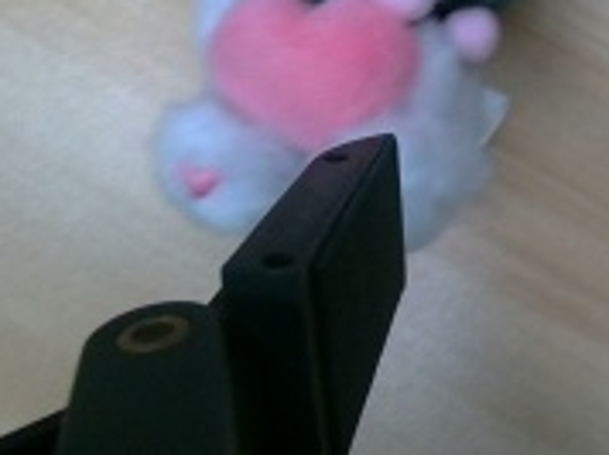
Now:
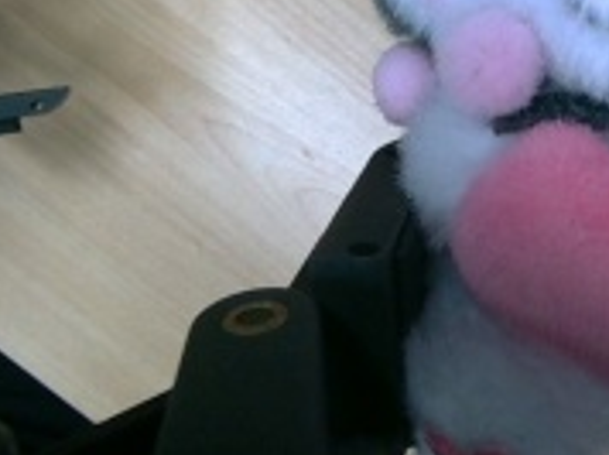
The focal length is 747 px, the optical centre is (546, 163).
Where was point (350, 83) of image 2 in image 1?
out of view
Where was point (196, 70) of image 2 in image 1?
out of view
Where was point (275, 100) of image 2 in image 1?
out of view
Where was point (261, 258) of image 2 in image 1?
out of view
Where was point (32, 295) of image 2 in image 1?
out of view
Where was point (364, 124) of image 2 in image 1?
out of view
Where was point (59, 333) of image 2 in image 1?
out of view
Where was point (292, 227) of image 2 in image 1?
out of view
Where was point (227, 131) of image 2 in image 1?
out of view
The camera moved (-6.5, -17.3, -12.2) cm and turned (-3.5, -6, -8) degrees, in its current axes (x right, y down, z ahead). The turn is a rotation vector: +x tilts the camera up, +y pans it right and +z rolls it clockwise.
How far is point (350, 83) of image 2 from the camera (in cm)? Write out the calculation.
Same point in image 1: out of view, so can't triangulate
Depth ≈ 28.1 cm
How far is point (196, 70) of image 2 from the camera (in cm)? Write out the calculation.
Same point in image 1: out of view, so can't triangulate
Depth ≈ 28.8 cm
